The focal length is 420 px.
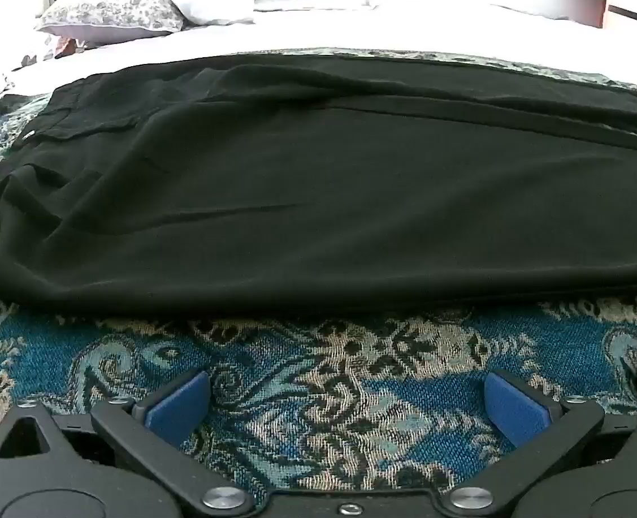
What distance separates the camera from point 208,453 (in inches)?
5.07

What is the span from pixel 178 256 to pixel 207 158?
107 millimetres

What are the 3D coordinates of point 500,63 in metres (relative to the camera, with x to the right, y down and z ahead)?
(0.268, -0.299, 0.547)

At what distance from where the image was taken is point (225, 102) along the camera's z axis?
32.5 centimetres

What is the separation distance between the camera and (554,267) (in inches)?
7.41

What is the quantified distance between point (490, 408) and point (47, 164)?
0.35 m

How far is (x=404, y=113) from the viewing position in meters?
0.34

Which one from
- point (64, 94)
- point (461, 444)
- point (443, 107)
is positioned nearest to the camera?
point (461, 444)

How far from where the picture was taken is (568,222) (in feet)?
0.71

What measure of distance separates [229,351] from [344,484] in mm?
69

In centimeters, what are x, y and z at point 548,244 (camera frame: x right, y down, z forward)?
(12.2, -0.9, 20.1)

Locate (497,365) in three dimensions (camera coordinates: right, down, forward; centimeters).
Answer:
(7.0, 4.2, 15.1)

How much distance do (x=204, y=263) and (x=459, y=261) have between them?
0.12m

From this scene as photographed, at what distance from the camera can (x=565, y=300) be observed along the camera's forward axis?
173 mm

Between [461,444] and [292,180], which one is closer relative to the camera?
[461,444]

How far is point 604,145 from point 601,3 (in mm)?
1647

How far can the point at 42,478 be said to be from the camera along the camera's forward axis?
0.06m

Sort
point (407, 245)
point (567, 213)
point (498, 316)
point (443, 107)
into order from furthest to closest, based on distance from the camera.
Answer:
point (443, 107) > point (567, 213) > point (407, 245) > point (498, 316)

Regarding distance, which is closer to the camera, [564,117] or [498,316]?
[498,316]

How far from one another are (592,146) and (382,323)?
281mm

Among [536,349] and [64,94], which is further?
[64,94]

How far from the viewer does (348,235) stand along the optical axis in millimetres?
208

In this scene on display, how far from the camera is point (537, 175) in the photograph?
0.26 m
